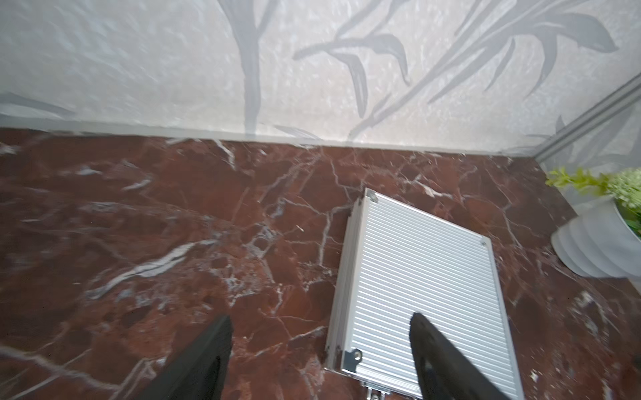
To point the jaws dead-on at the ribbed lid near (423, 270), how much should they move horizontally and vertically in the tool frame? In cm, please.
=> right 12.8 / down 11.2
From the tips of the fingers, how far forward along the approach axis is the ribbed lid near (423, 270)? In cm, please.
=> 14.7
